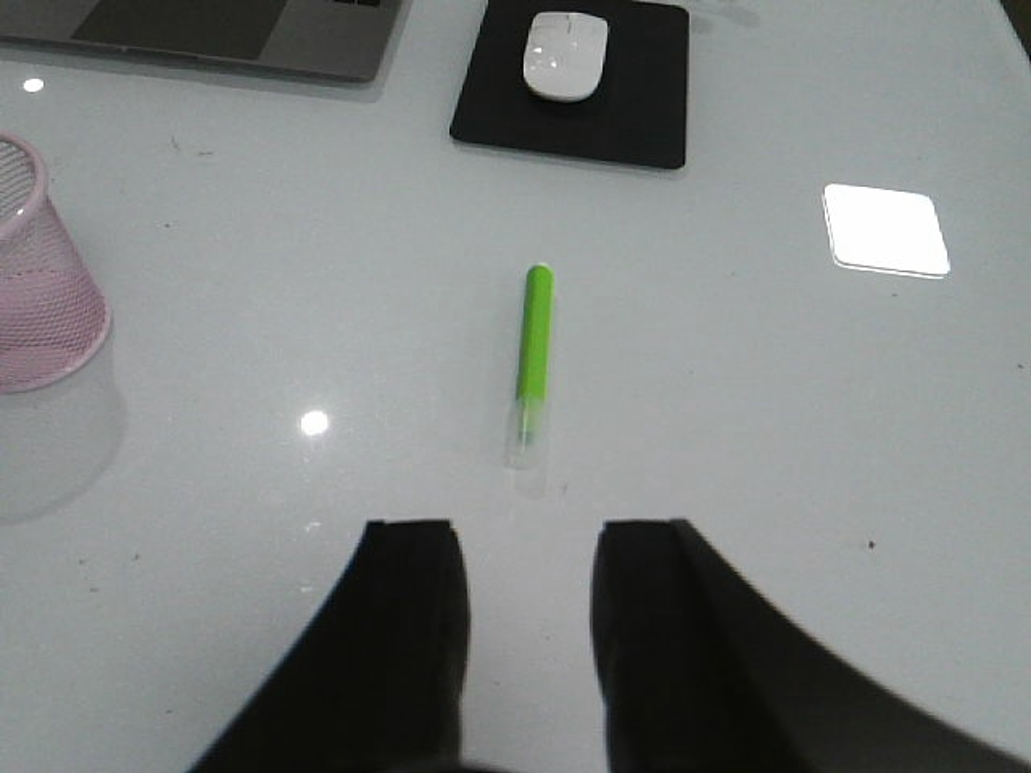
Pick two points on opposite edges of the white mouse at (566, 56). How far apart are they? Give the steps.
True span ≈ 5.6 cm
Edges: (526, 51), (602, 61)
Apparent span = sqrt((602 - 526)^2 + (61 - 51)^2) = 77 px
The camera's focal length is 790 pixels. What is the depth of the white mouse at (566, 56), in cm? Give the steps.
Depth = focal length * true span / apparent span = 790 * 5.6 / 77 = 57.5 cm
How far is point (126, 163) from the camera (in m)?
0.52
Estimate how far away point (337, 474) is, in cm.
39.4
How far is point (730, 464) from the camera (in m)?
0.41
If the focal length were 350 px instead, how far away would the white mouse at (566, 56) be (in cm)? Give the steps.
Depth = focal length * true span / apparent span = 350 * 5.6 / 77 = 25.5 cm
